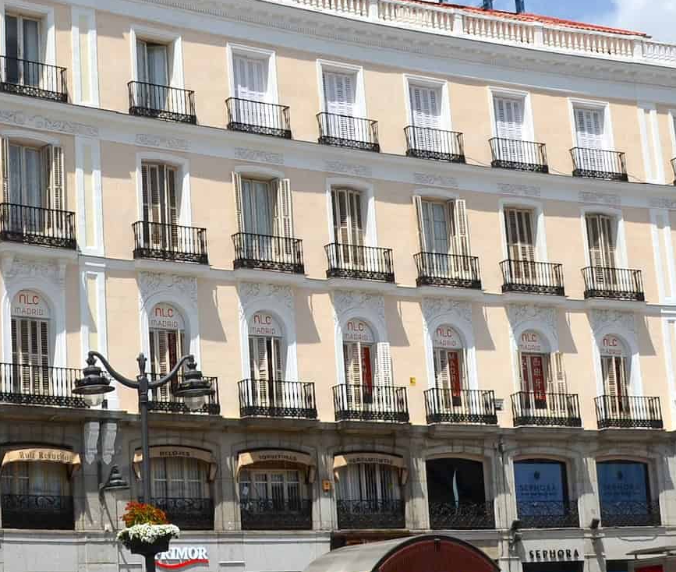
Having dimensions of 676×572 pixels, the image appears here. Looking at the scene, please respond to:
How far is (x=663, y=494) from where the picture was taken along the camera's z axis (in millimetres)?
48768

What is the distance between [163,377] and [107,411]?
2.55 metres

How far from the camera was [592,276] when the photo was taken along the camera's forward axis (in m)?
49.0

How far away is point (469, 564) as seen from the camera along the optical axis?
100 ft

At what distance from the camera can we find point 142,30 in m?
42.7

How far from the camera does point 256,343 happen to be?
1693 inches

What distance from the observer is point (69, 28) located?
41255 mm

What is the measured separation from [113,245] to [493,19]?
15183mm

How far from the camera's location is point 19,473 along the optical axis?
38119 millimetres

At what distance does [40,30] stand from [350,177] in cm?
959

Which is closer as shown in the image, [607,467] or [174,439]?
[174,439]

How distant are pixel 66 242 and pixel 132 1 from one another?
281 inches

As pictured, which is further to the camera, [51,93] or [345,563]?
[51,93]

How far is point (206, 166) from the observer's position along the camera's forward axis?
43.0 meters

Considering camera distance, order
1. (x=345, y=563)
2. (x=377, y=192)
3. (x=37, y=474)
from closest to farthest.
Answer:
(x=345, y=563) → (x=37, y=474) → (x=377, y=192)

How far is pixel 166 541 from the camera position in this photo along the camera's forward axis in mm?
28821

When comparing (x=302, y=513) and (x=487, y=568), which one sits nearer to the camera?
(x=487, y=568)

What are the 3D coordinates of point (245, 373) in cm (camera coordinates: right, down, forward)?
(-236, 223, 4238)

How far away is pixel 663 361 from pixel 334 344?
11157 mm

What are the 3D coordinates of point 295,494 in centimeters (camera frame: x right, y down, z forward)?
(-109, 533, 4282)

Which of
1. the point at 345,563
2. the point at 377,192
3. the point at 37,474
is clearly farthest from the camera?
the point at 377,192

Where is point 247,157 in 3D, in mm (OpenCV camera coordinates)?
(-2381, -3401, 43727)

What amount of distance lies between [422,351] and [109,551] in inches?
440
